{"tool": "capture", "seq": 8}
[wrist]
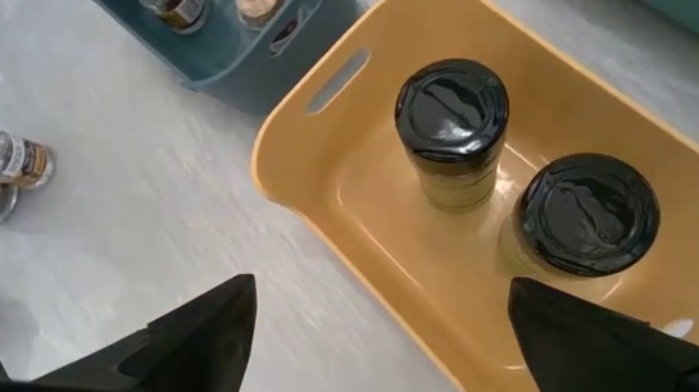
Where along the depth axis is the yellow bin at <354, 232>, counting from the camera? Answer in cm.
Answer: 26.4
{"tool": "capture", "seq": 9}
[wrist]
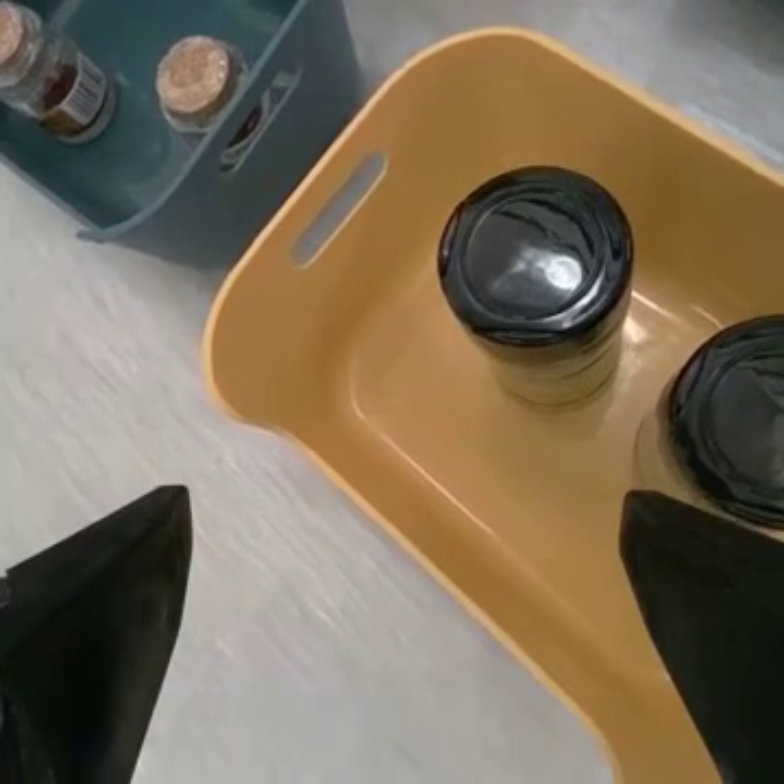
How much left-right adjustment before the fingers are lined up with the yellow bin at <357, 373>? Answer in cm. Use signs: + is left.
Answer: +0.4
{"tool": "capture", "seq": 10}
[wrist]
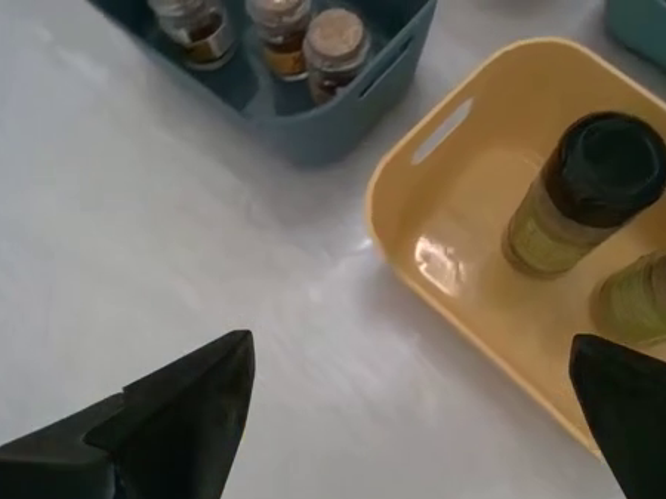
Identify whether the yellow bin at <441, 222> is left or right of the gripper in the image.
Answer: right
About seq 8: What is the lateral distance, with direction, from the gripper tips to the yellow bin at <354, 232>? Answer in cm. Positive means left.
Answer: +0.4
